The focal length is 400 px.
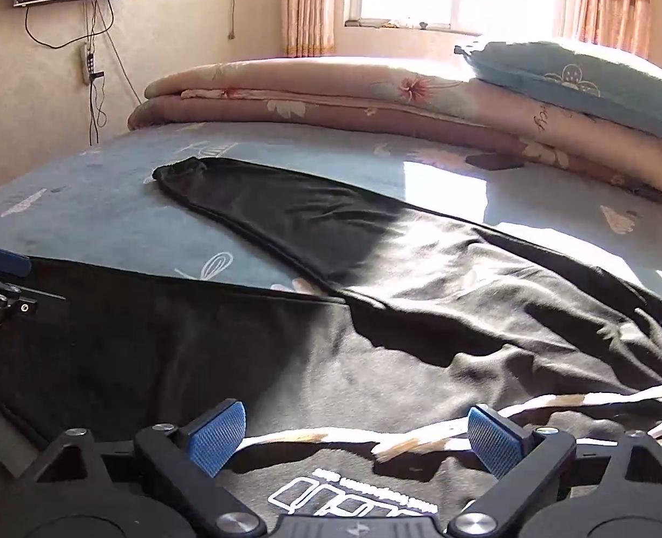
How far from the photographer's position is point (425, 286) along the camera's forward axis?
16.08 inches

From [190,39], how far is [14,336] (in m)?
2.252

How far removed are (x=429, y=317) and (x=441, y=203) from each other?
0.320 metres

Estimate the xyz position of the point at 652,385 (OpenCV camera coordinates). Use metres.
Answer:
(0.265, 0.089, 0.245)

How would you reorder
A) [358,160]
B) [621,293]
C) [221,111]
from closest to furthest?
[621,293]
[358,160]
[221,111]

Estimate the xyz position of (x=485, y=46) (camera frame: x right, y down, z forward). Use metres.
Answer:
(0.352, -0.543, 0.807)

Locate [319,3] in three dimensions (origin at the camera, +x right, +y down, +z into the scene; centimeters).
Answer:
(-10.4, -173.2, 221.0)

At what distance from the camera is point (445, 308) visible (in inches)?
14.68

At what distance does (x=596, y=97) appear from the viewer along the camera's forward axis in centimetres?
72.9

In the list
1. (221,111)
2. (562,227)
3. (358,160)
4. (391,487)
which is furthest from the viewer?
(221,111)

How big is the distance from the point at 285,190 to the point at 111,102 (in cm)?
160.9

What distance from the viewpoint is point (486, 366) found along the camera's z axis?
28.5 centimetres

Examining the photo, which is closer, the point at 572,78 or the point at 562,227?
the point at 562,227

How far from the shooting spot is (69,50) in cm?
132.8

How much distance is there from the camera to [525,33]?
1.998m

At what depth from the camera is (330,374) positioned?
11.78 inches

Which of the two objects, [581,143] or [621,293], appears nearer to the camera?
[621,293]

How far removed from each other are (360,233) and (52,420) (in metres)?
0.404

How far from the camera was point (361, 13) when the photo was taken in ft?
7.809

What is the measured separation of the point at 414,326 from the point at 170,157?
2.435 feet

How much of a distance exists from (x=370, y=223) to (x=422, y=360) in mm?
265

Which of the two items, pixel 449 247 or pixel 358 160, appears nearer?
pixel 449 247

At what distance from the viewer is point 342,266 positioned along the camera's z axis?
17.28 inches
